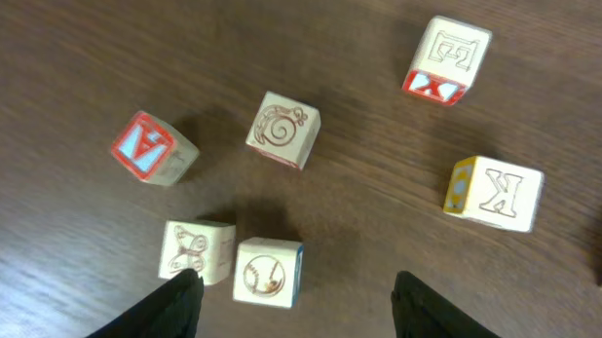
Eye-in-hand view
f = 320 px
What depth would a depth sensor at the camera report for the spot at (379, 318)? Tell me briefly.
Roughly 18.0 centimeters from the viewpoint.

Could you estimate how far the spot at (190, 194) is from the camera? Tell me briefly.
Around 20.1 centimeters.

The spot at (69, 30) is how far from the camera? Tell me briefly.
About 22.7 centimeters.

